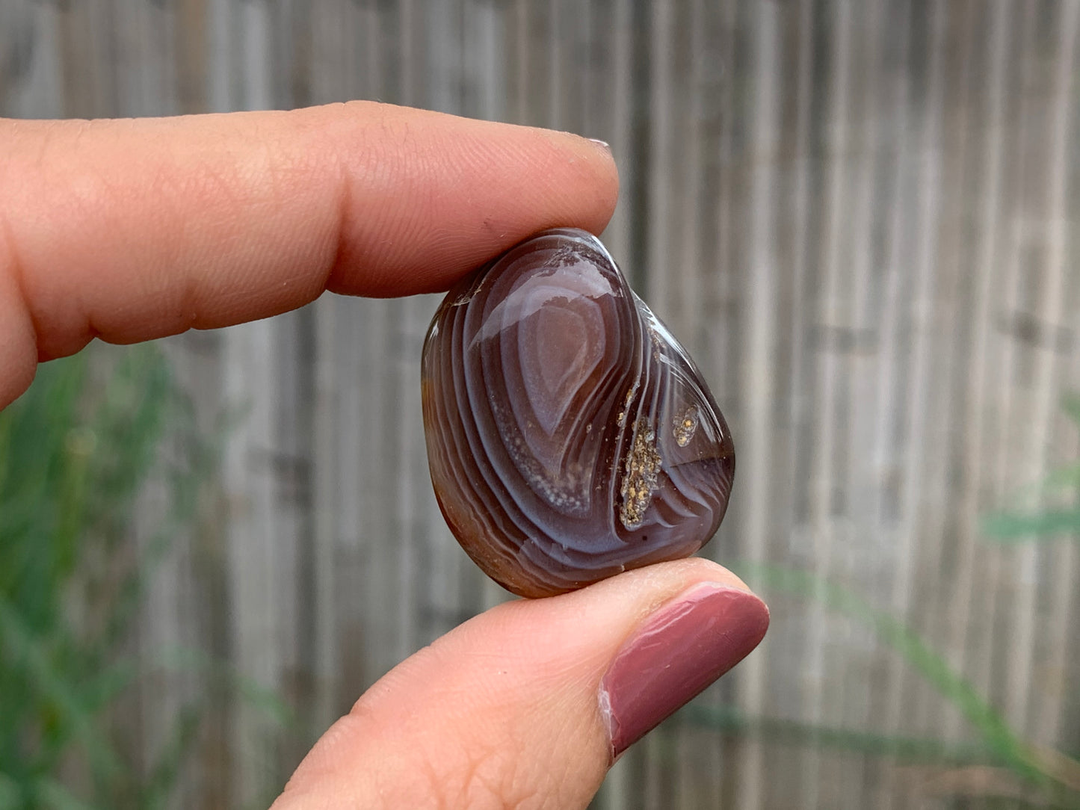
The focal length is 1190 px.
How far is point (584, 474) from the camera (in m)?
0.095
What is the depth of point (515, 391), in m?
0.093
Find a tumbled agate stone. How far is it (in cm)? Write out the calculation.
Pixel: (568, 424)
Edges: (504, 255), (623, 569)
Apparent span = sqrt((623 - 504)^2 + (569 - 255)^2) = 336 px
Physical span: about 2.7 cm
Distance from the camera = focal length * physical span / apparent span = 1190 * 2.7 / 336 = 9.6 cm
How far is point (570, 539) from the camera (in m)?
0.094
